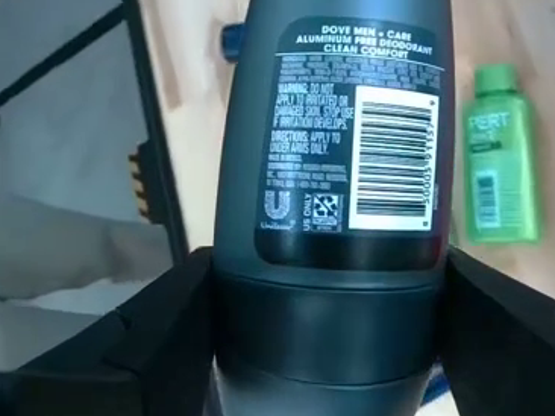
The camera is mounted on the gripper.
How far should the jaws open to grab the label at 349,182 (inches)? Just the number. 1.1
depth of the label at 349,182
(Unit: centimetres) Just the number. 7.9
